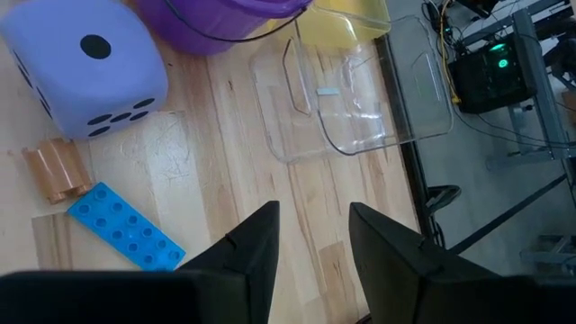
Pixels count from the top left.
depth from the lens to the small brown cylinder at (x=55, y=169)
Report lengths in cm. Somewhere near 21.2 cm.
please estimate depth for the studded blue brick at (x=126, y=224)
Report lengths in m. Close to 0.245 m.
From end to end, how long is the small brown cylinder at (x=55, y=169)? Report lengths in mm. Around 45 mm, longest side.
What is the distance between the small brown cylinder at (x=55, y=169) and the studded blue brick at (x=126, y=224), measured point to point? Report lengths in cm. approx 6.7 cm
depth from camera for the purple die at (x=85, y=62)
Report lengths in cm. I'd say 18.7 cm.
